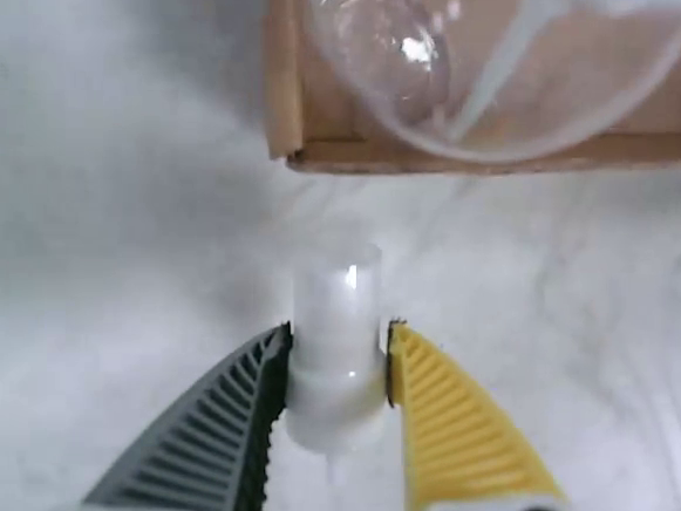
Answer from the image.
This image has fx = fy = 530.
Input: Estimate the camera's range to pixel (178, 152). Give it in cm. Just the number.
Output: 15.0
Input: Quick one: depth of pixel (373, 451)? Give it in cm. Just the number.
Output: 18.0
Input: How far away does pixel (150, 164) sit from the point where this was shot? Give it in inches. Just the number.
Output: 5.9
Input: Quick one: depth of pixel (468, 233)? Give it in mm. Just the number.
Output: 168
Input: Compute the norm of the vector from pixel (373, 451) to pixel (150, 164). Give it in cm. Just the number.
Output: 11.6
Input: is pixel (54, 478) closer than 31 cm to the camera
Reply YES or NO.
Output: YES
